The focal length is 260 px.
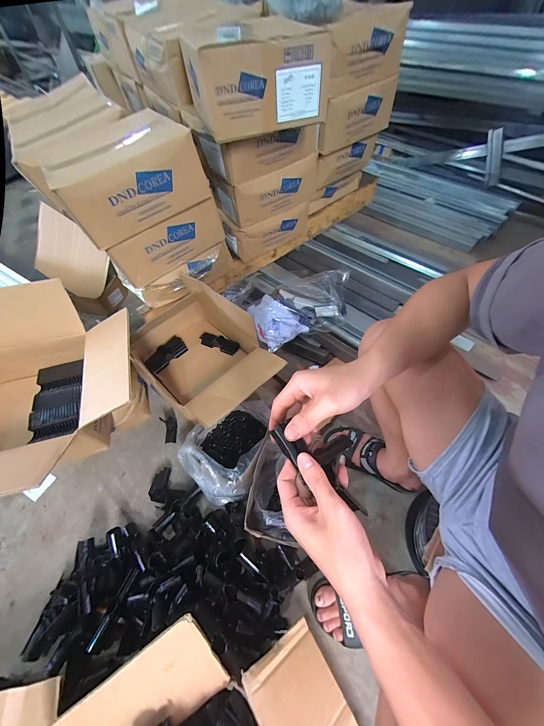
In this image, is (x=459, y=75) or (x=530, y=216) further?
(x=459, y=75)

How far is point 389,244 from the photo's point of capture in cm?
109.9

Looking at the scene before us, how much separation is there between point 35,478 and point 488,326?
69.8 cm

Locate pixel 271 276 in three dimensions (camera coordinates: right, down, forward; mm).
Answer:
(-3, -337, 1016)

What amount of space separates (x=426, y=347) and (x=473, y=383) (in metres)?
0.137

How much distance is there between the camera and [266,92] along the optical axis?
538mm

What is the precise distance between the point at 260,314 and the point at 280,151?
0.445 metres

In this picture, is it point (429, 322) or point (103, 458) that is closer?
point (429, 322)

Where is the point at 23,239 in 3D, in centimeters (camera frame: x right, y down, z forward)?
(-130.3, -64.7, 136.5)

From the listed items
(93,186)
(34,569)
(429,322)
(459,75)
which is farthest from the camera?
(459,75)

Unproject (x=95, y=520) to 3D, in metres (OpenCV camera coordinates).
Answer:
(-0.445, 0.397, 0.655)

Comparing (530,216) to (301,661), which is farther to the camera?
(530,216)

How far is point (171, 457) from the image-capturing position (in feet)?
2.411

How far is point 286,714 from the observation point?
0.404m

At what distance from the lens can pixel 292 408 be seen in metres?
0.335

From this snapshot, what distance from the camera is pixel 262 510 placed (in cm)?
58.0

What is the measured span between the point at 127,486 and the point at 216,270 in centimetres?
68.6

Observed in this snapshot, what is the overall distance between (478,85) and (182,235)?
1.953 m

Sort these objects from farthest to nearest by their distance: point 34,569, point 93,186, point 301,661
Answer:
point 34,569
point 93,186
point 301,661

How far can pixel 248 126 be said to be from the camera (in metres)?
0.580

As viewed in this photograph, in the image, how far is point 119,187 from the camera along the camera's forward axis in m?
0.540

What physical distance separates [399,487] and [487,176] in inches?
69.26

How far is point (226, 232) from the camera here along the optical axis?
2.793 ft
